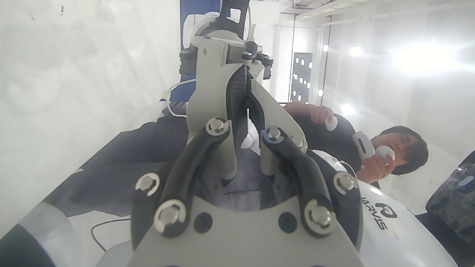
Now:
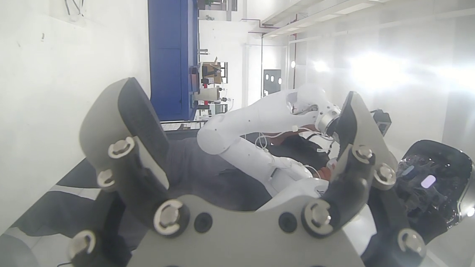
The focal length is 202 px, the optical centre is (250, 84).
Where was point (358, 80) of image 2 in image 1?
[398, 68]
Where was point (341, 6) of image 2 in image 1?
out of view
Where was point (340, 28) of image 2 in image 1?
[382, 10]
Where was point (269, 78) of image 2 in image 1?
[300, 61]
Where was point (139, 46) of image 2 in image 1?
[170, 24]
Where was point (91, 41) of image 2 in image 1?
[118, 16]
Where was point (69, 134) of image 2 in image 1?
[94, 116]
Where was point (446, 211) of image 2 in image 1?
out of view
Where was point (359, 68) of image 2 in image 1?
[401, 55]
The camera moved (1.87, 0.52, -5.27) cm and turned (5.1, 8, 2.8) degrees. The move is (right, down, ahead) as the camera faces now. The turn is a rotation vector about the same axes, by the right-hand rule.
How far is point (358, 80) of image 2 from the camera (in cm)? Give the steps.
Match in image 1: (398, 68)
Lens distortion: too large to triangulate
Estimated depth ≈ 573.5 cm
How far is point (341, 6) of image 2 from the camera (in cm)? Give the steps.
Match in image 1: out of view, so can't triangulate
Estimated depth ≈ 575.6 cm
